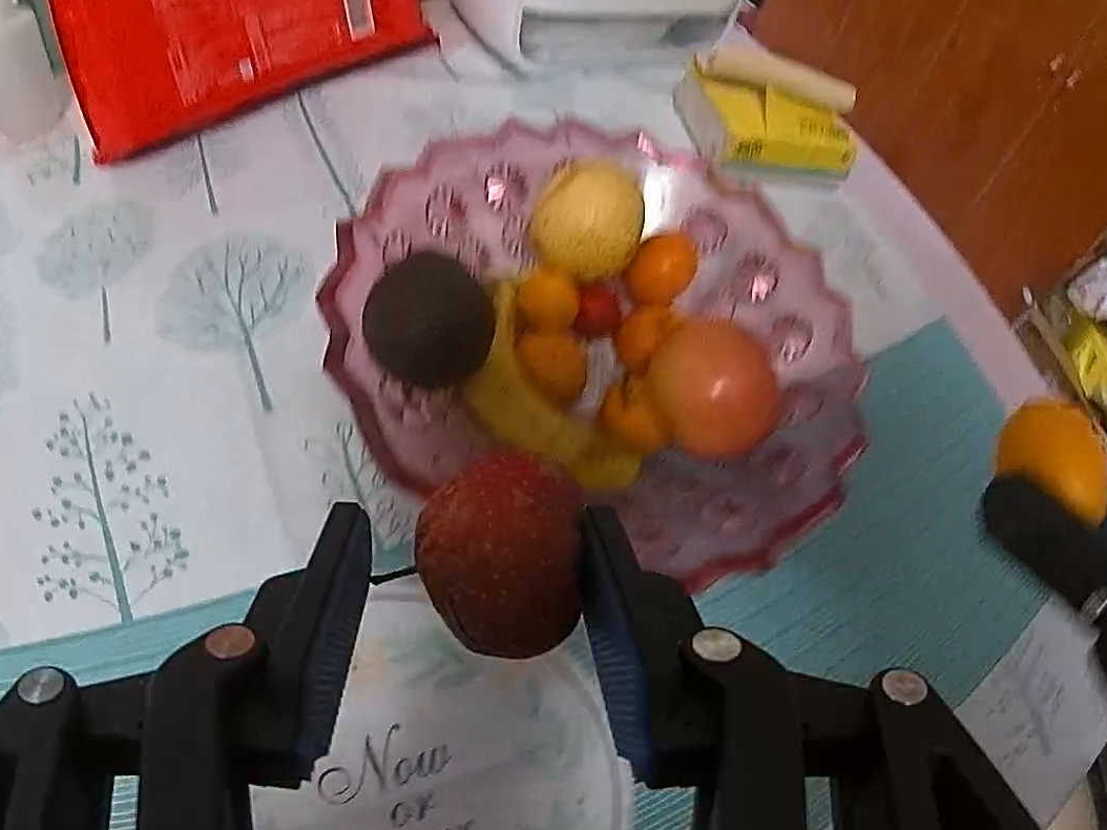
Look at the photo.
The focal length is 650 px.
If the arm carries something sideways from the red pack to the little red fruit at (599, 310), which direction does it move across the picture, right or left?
right

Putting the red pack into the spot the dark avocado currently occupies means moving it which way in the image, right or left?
right

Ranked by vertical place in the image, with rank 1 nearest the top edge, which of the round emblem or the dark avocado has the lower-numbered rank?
the dark avocado

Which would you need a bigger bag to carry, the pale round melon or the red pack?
the red pack

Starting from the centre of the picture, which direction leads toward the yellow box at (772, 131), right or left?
right

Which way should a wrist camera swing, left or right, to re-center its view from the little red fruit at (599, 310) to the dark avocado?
left

